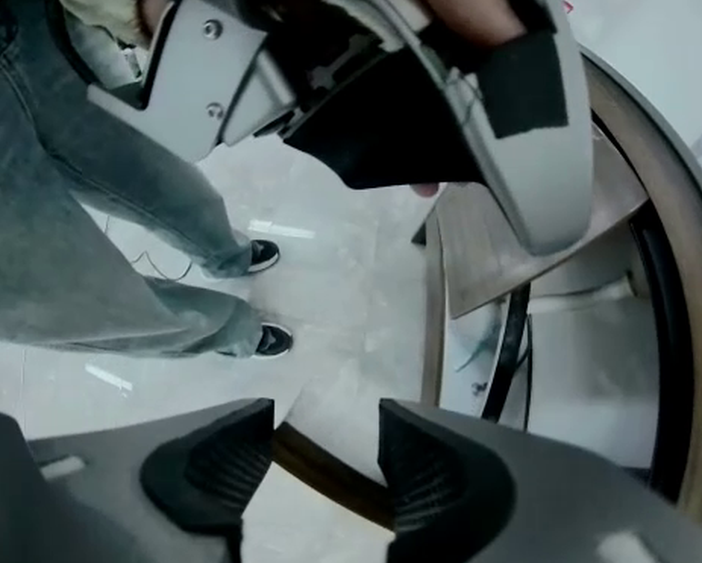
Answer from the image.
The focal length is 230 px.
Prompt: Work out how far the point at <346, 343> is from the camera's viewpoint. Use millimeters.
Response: 744 millimeters.

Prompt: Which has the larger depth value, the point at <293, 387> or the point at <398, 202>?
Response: The point at <398, 202>.

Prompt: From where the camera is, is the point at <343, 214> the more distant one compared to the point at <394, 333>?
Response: Yes.

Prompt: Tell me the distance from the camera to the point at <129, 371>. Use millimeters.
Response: 607 millimeters.

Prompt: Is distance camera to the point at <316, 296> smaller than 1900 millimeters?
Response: Yes.

